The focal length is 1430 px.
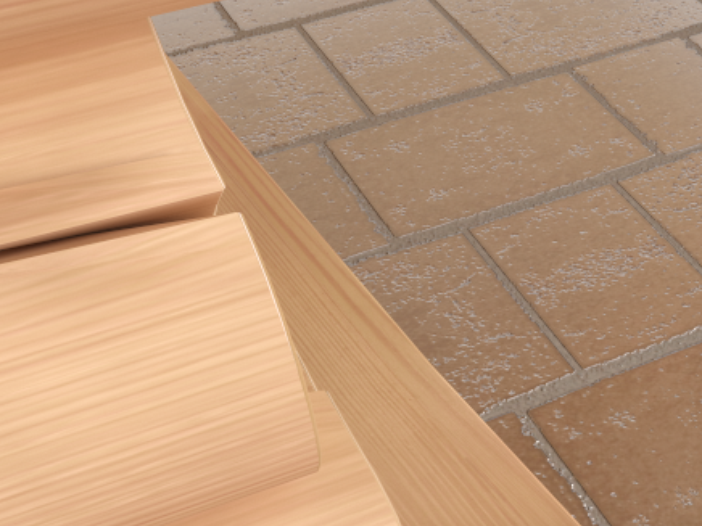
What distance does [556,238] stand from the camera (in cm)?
244

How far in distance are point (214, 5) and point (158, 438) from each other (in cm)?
255

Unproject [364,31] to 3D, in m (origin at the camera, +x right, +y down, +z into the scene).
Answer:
(0.03, -0.49, 3.05)

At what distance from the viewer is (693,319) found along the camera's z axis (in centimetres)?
225

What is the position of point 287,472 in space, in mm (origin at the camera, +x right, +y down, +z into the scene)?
(-34, 114, 788)

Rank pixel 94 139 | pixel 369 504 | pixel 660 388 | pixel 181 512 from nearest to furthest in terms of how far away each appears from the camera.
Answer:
1. pixel 94 139
2. pixel 181 512
3. pixel 369 504
4. pixel 660 388

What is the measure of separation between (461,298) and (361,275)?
0.59ft

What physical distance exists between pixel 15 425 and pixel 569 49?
93.3 inches

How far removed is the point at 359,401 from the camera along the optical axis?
1893mm

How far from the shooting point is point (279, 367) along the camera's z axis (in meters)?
0.74

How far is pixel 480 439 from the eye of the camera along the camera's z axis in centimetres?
182

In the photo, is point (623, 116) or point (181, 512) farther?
point (623, 116)

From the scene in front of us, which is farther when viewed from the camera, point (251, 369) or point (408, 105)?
point (408, 105)

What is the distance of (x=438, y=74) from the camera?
9.49 feet

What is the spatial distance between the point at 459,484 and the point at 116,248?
3.70ft

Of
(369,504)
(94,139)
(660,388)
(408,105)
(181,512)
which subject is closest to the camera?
(94,139)

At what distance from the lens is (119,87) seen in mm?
723

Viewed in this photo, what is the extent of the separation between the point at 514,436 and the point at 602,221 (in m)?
0.54

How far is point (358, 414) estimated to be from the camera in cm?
188

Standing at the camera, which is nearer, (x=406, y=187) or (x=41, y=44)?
(x=41, y=44)

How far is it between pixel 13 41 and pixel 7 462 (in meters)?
0.20

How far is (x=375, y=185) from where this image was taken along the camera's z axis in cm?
261

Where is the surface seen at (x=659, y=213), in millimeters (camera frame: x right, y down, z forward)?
(542, -88, 2473)
